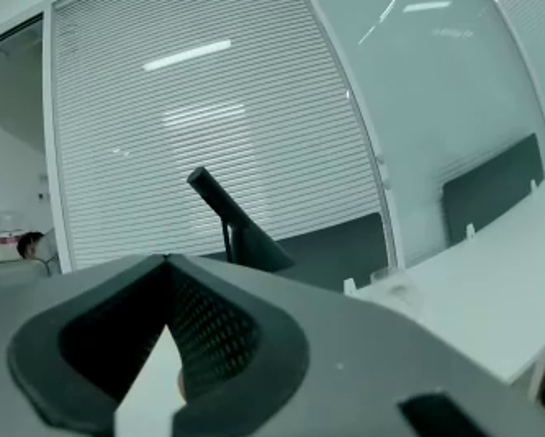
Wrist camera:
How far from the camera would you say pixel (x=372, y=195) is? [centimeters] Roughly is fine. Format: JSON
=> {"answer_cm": 95}
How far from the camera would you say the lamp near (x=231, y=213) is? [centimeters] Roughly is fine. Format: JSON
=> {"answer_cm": 49}
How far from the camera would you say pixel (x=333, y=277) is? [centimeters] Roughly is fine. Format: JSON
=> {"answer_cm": 93}
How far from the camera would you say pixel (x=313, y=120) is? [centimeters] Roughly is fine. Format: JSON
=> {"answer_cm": 89}
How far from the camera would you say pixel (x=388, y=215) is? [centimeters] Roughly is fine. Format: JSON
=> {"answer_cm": 94}
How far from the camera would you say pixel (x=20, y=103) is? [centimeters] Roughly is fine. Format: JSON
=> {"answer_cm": 108}
